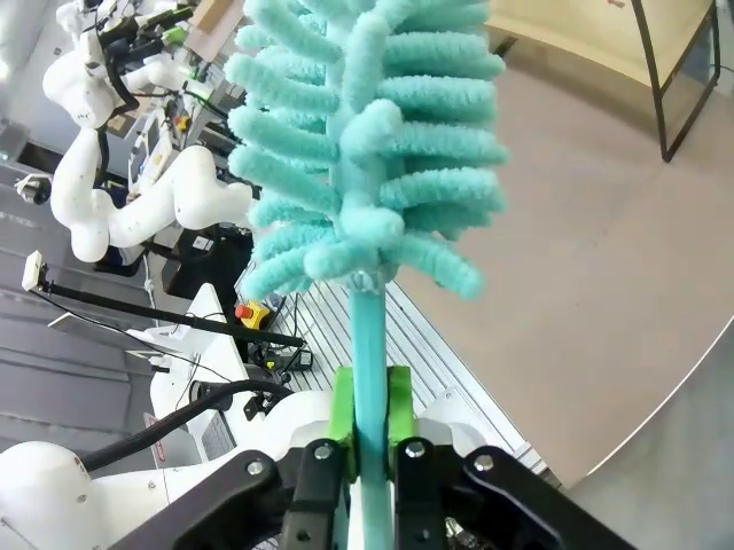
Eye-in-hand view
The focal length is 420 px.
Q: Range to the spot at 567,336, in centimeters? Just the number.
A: 52.7
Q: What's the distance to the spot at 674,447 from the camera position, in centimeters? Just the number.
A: 97.0
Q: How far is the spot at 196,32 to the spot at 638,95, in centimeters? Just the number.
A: 268.9
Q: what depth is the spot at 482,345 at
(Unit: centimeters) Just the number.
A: 61.2
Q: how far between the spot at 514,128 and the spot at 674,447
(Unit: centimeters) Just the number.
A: 110.1
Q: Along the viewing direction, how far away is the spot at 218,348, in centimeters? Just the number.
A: 117.9
